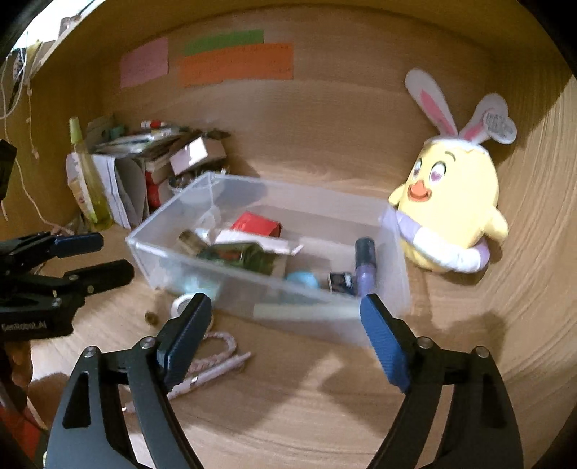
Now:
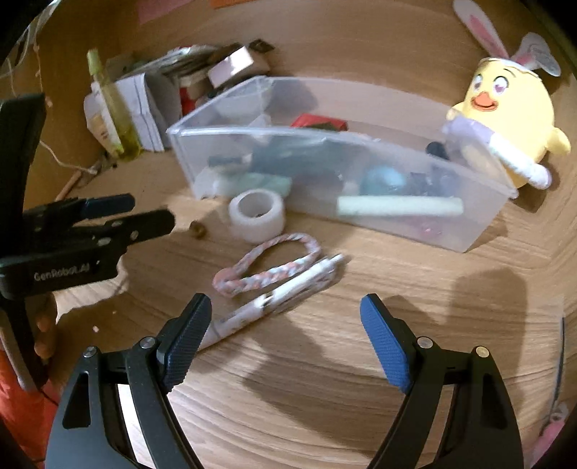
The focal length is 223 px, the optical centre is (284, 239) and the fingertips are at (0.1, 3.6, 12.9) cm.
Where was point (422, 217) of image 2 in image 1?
[324, 322]
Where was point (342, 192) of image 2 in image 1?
[261, 297]
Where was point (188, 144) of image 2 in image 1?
[143, 252]
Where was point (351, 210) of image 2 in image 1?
[264, 315]
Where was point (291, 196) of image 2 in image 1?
[220, 298]
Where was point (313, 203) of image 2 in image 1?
[237, 305]
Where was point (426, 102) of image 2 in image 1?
[358, 199]
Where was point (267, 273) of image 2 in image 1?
[193, 363]
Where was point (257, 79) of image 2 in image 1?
[209, 175]
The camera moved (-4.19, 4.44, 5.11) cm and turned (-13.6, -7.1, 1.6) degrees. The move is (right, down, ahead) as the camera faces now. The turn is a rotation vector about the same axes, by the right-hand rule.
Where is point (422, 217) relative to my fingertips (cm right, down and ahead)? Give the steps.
Match in image 1: (324, 322)
Lens distortion: too large to triangulate
Estimated depth ≈ 13.5 cm
Right of the camera ≈ 9.7 cm
Down from the camera ≈ -1.6 cm
Offset = (right, down, depth) - fingertips = (9.7, -1.6, 13.5) - (0.1, 3.6, 12.9) = (9.6, -5.2, 0.6) cm
Between the fingers? no
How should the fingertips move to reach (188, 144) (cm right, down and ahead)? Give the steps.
Match in image 1: (143, 252)
Lens distortion: too large to triangulate
Estimated depth ≈ 15.2 cm
Right of the camera ≈ -7.5 cm
Down from the camera ≈ -7.4 cm
Offset = (right, down, depth) - fingertips = (-7.5, -7.4, 15.2) - (0.1, 3.6, 12.9) = (-7.6, -11.0, 2.3) cm
Between the fingers? no
